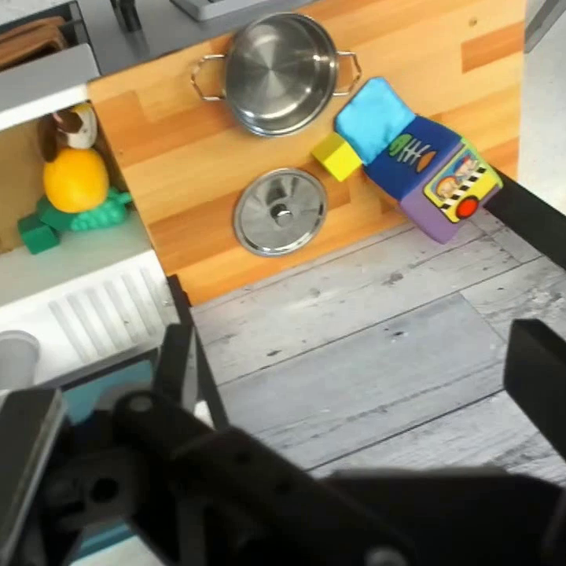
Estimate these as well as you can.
estimated width of the lid at 282,203 = 9 centimeters
depth to the yellow block at 335,154 = 52 centimeters
the lid at 282,203 range from camera = 55 centimeters
